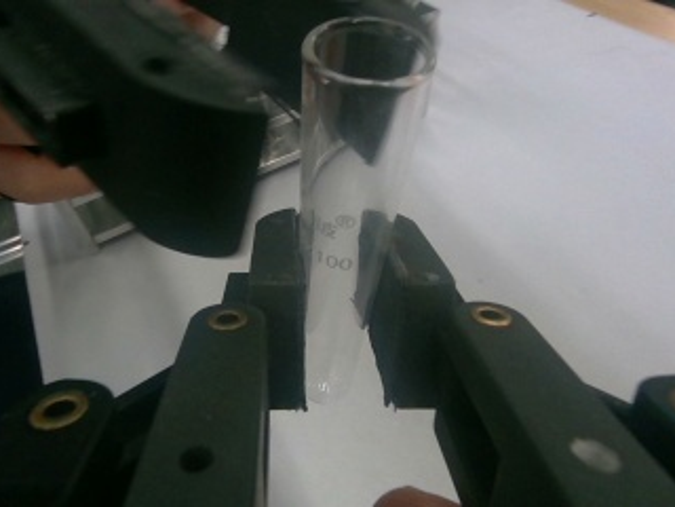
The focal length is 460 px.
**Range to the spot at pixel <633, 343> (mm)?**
Somewhere near 216 millimetres.

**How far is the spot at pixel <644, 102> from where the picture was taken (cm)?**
Somewhere near 33 centimetres.

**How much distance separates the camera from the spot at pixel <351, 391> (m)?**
That's 0.20 metres.

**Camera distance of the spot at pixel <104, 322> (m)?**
About 0.23 metres.

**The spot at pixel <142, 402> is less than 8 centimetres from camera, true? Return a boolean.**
True

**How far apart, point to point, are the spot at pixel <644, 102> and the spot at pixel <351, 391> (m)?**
They're about 0.30 metres apart.

